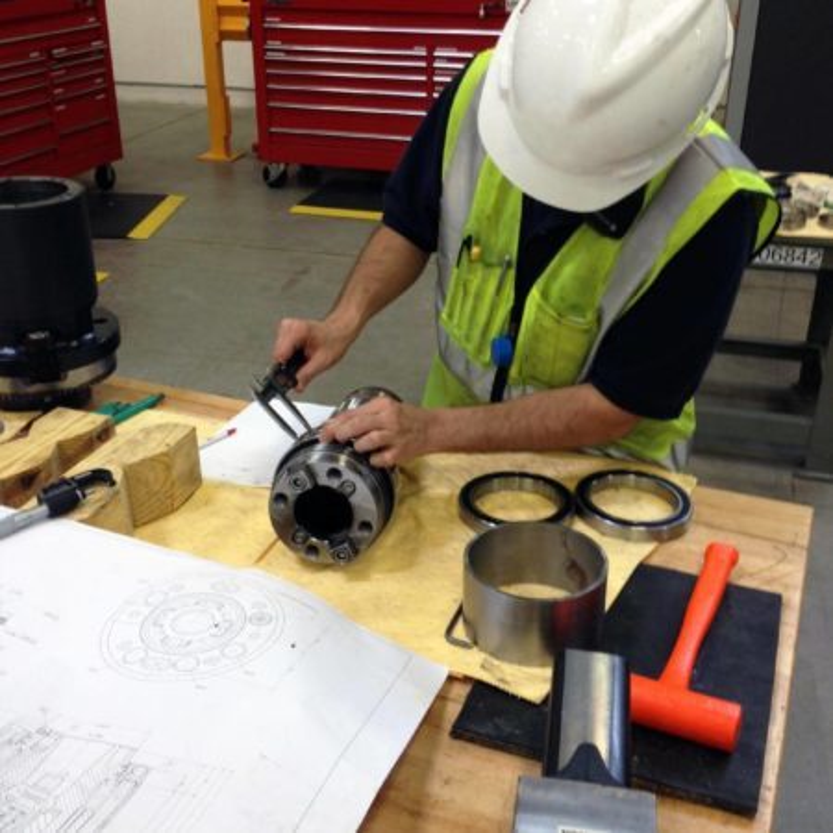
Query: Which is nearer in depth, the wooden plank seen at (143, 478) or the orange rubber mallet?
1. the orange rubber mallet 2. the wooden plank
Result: 1
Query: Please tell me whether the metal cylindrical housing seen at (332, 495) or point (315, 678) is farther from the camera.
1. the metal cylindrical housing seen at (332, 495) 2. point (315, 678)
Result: 1
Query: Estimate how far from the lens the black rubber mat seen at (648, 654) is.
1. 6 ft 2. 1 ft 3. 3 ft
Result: 1
